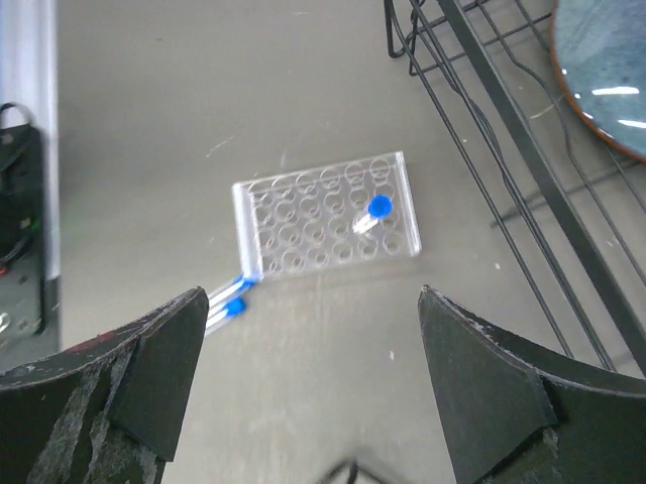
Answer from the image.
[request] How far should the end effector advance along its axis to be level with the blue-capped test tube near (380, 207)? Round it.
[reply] approximately 0.09 metres
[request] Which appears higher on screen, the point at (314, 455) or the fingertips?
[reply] the fingertips
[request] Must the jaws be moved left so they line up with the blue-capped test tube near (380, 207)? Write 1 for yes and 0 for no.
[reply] 0
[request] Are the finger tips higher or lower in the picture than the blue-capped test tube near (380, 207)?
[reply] lower
